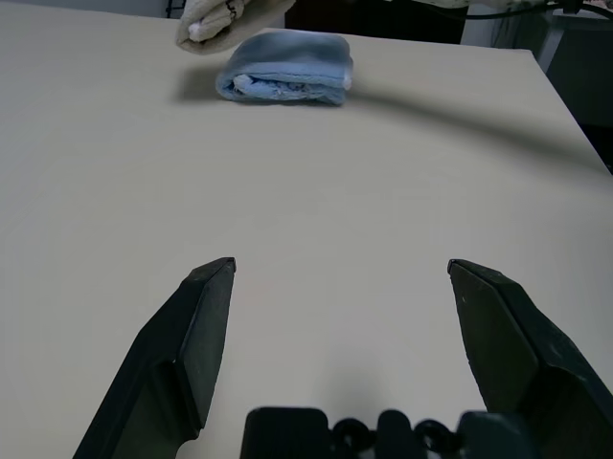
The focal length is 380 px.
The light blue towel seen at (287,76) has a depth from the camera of 42.3 centimetres.
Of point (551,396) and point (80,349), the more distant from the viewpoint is point (80,349).
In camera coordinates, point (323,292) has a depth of 22.7 centimetres.
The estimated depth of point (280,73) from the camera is 42.5 centimetres.
